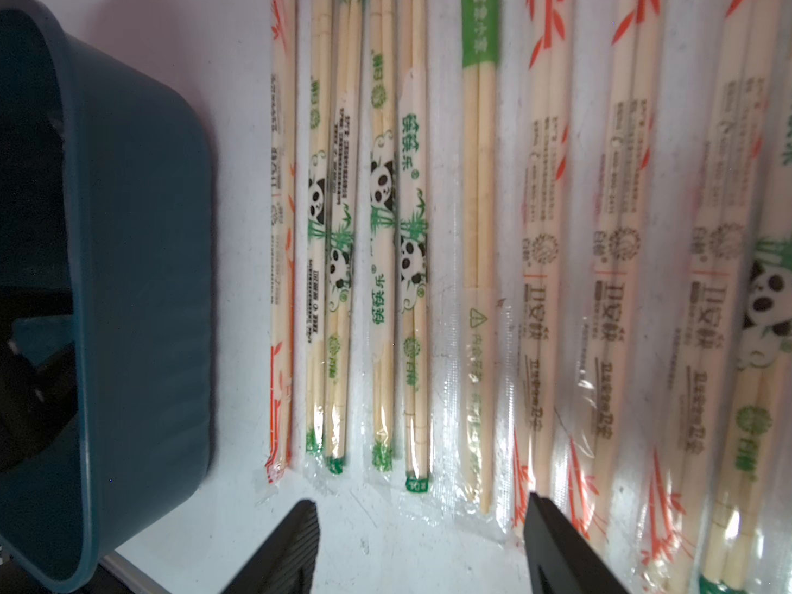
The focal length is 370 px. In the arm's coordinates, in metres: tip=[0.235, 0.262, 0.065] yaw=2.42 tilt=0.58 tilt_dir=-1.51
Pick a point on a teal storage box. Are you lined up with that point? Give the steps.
Teal storage box: pixel (69, 165)
Going straight down, the gripper lands at: (486, 445)
Gap right in the image ~ -0.140 m
Gap up in the image ~ 0.097 m
Image right, in the arm's axes = (cos(yaw), sin(yaw)) = (cos(2.42), sin(2.42)) = (-0.751, 0.661)
Image up, in the arm's axes = (-sin(yaw), cos(yaw)) = (-0.661, -0.751)
Move = gap right * image right + gap up * image up = -0.140 * (-0.751, 0.661) + 0.097 * (-0.661, -0.751) = (0.041, -0.165) m
New position = tip + move = (0.235, 0.262) + (0.041, -0.165) = (0.276, 0.097) m
Distance to move = sqrt(0.041**2 + (-0.165)**2) = 0.170 m
Lined up (within 0.02 m)? 0.170 >= 0.02, so no
